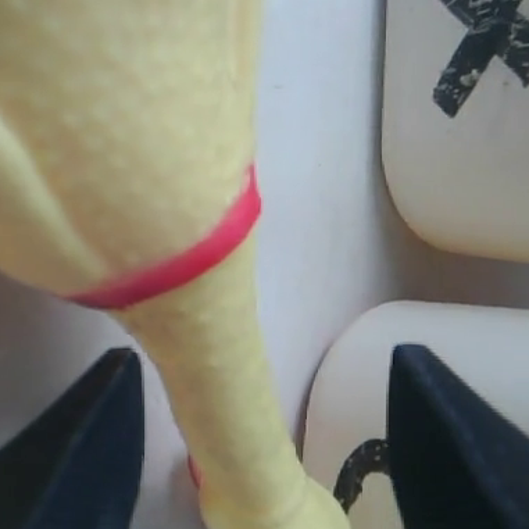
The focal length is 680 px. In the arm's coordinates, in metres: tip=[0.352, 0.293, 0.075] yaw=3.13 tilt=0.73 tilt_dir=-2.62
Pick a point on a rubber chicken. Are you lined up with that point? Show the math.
Rubber chicken: pixel (42, 68)
Spot straight below the gripper: (175, 363)
Offset right in the image: about -0.042 m
Offset up in the image: about 0.052 m
Image right, in the arm's axes = (cos(yaw), sin(yaw)) = (cos(3.13), sin(3.13)) = (-1.000, 0.012)
Image up, in the arm's axes = (-sin(yaw), cos(yaw)) = (-0.012, -1.000)
Move = offset right * image right + offset up * image up = -0.042 * (-1.000, 0.012) + 0.052 * (-0.012, -1.000) = (0.041, -0.053) m
Target = tip + move = (0.352, 0.293) + (0.041, -0.053) = (0.393, 0.240) m
Length of the move = sqrt(0.041^2 + (-0.053)^2) = 0.067 m
Lined up (within 0.02 m)? 0.067 >= 0.02, so no
